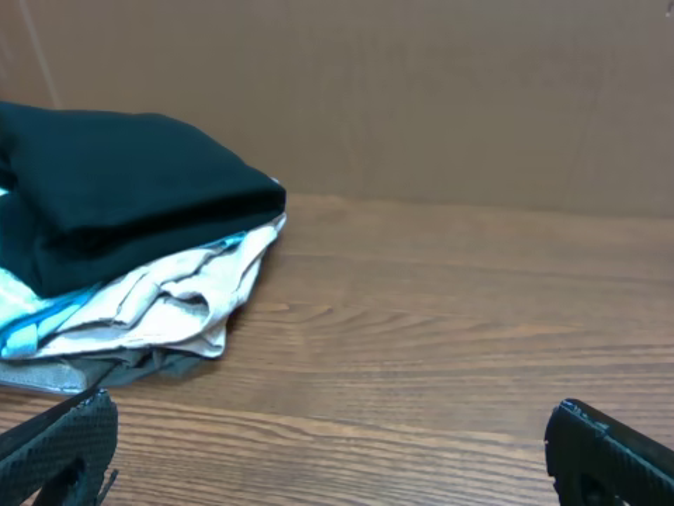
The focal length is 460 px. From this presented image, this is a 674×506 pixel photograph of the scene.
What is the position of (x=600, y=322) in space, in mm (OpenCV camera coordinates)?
(231, 61, 397)

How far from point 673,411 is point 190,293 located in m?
0.345

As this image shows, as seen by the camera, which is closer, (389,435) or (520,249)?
(389,435)

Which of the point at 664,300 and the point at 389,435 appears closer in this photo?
the point at 389,435

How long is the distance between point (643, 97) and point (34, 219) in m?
0.610

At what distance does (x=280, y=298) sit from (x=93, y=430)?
0.328 meters

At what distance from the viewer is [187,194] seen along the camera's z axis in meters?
0.349

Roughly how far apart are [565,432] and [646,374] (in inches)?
12.65

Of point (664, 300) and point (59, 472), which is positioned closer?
point (59, 472)

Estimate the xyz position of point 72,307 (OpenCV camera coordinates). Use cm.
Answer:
(-17.5, 3.6, 29.9)

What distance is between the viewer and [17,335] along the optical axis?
0.278m

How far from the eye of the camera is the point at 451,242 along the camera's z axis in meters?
0.515

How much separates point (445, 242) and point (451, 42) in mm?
220

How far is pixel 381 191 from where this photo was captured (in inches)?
23.86

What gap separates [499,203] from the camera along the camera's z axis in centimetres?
59.8

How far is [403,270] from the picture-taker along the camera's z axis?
46.2 centimetres

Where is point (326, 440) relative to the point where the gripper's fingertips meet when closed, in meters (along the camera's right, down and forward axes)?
(-0.006, 0.083, 0.190)

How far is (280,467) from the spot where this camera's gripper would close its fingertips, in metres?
0.198

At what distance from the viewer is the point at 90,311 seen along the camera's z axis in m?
0.295

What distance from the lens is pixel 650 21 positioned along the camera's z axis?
47.1 centimetres

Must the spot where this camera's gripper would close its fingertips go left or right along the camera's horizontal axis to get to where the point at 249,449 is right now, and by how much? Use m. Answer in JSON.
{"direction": "left", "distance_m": 0.053}

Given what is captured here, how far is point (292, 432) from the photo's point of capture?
28.9 cm

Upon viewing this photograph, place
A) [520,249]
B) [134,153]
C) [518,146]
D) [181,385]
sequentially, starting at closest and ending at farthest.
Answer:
1. [181,385]
2. [134,153]
3. [520,249]
4. [518,146]

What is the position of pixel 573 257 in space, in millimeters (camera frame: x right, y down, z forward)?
(256, 5, 491)

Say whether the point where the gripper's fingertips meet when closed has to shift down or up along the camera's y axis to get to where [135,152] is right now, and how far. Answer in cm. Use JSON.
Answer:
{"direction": "up", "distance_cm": 11.6}

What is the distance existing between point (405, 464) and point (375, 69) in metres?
0.422

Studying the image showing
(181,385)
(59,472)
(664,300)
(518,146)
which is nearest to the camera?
(59,472)
